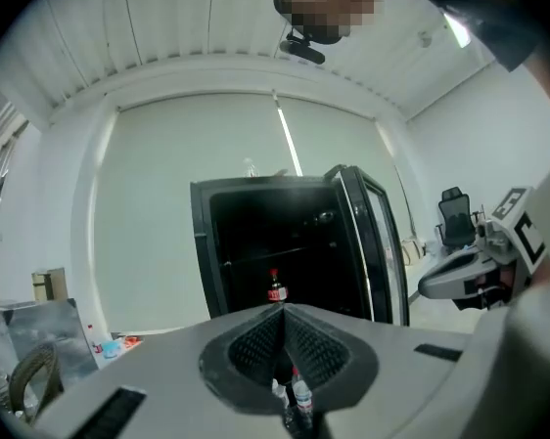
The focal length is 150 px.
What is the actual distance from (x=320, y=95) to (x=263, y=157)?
1214 mm

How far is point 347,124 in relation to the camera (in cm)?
160.2

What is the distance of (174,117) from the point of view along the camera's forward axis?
1033mm

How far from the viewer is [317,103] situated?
5.094 feet

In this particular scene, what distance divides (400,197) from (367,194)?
6.257ft

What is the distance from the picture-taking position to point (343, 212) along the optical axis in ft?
1.19

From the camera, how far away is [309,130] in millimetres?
1381

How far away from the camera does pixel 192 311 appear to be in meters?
0.79

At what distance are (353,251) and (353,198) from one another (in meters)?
0.14

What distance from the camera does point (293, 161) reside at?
1227 mm

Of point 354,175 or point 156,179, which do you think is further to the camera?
point 156,179

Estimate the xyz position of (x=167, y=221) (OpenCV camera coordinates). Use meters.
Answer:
(-0.709, 0.004, 0.866)

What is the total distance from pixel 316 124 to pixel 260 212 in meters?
1.55

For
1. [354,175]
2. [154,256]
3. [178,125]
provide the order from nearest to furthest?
1. [354,175]
2. [154,256]
3. [178,125]

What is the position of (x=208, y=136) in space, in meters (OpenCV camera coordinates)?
(-0.534, -0.679, 1.076)

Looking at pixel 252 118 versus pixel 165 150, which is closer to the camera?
pixel 165 150

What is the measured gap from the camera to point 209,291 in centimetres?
23.7

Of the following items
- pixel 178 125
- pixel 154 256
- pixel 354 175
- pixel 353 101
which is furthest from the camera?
pixel 353 101

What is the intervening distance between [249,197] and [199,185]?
10.6cm

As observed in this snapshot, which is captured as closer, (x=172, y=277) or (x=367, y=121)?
(x=172, y=277)

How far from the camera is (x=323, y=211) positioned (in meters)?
0.40

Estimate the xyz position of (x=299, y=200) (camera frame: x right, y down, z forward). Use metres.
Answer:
(0.063, -0.048, 0.371)

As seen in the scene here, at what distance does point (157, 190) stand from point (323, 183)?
3.565 feet
